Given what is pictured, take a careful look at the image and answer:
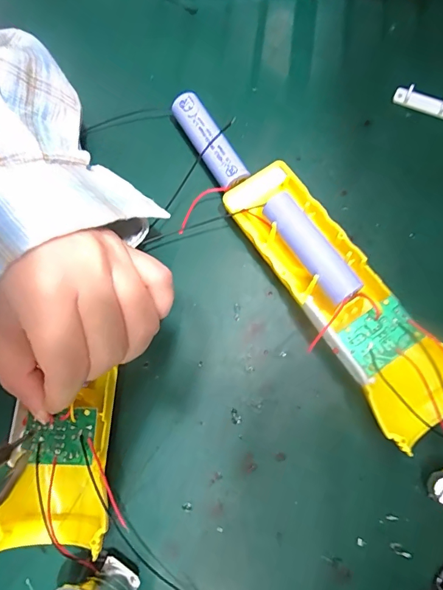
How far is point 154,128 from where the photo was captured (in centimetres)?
27.0

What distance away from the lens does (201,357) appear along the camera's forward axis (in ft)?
0.755

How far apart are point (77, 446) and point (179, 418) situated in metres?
0.053

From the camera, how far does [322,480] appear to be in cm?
21.2

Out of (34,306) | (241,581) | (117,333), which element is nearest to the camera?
(34,306)

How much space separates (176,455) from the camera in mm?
219

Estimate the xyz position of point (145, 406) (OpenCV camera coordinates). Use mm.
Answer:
(-41, 61, 225)

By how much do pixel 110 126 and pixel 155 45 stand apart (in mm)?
66

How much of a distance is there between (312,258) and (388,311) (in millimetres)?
46

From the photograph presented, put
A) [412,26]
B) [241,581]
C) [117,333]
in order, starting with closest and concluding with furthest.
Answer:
[117,333], [241,581], [412,26]

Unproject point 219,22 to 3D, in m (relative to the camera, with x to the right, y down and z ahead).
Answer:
(-0.001, -0.187, 0.286)

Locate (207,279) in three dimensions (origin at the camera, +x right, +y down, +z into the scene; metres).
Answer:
(-0.008, -0.009, 0.247)

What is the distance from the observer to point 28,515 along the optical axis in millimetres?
205

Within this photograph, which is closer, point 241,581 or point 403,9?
point 241,581

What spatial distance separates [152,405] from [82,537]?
7.0cm

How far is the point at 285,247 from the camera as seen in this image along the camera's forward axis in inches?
9.06

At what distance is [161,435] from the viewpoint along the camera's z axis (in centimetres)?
22.2

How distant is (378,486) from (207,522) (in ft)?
0.292

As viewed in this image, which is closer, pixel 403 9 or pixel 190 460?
pixel 190 460

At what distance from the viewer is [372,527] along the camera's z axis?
0.679 ft

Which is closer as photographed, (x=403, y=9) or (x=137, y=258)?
(x=137, y=258)

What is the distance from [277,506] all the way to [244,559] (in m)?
0.029

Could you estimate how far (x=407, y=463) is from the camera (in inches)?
8.39
